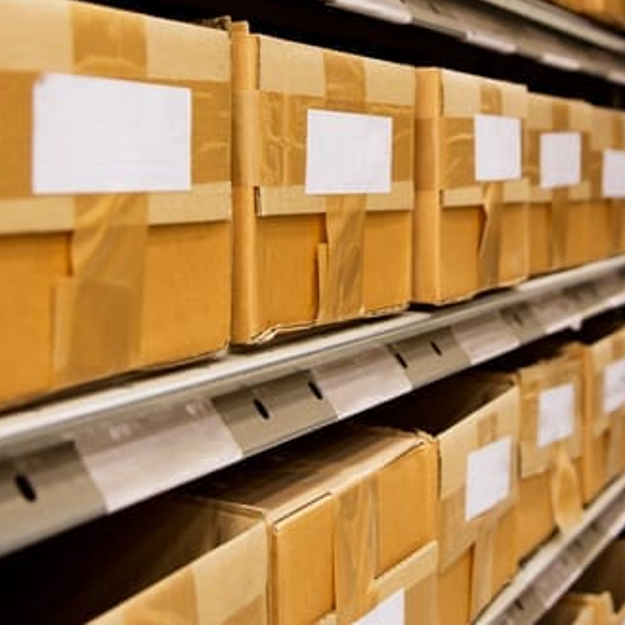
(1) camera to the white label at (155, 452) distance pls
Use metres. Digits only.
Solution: 1.075
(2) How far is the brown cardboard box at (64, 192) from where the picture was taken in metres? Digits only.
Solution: 0.992
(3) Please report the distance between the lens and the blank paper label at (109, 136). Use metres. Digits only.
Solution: 1.027
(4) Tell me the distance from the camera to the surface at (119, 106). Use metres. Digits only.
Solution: 1.033
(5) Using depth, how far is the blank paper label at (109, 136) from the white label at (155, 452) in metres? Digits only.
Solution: 0.227
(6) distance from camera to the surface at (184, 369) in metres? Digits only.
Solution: 1.136
